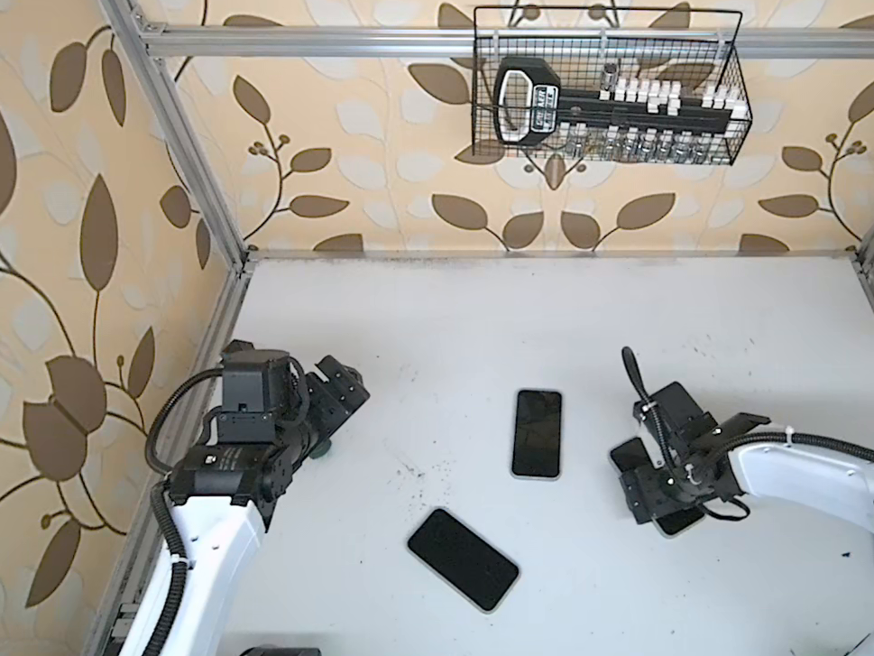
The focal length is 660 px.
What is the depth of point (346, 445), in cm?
98.5
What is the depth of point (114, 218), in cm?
91.3
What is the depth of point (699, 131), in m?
0.866
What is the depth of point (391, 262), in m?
1.226
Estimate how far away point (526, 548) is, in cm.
88.4
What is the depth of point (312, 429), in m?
0.688
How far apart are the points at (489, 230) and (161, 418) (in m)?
0.677
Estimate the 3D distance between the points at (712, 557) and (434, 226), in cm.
71.8
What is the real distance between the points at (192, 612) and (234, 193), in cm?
87.3
